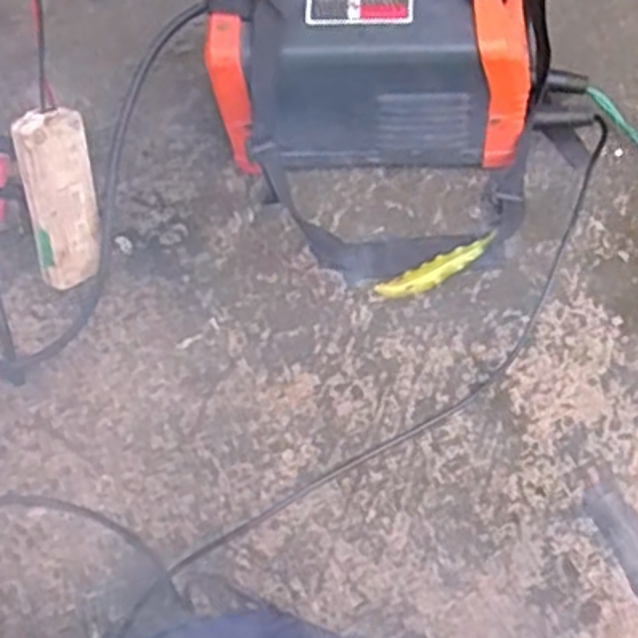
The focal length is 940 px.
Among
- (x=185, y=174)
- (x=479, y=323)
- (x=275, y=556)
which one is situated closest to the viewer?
(x=275, y=556)

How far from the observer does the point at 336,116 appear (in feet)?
2.58

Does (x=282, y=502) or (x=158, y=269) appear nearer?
(x=282, y=502)

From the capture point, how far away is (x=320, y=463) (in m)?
0.73

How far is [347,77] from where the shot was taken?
736mm

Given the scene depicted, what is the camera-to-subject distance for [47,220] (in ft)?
2.34

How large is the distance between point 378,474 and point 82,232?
29.6 cm

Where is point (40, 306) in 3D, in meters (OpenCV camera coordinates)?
(-0.240, -0.011, 0.826)

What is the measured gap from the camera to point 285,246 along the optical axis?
2.690ft

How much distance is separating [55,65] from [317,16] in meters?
0.35

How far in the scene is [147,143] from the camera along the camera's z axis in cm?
89.0

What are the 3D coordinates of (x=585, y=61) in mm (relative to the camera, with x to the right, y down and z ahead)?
(255, -246, 887)

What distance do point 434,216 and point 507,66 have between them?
0.515 ft

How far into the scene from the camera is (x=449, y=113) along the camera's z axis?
0.77m

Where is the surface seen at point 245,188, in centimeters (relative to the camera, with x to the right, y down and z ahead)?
(-6.7, -11.9, 86.0)

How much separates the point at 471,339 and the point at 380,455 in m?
0.12

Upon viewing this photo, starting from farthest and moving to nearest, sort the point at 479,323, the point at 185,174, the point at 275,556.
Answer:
1. the point at 185,174
2. the point at 479,323
3. the point at 275,556

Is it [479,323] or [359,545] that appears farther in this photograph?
[479,323]

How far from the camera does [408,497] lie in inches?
27.90

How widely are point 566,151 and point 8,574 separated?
581mm

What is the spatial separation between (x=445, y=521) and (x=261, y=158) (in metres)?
0.32

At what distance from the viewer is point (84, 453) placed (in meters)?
0.76
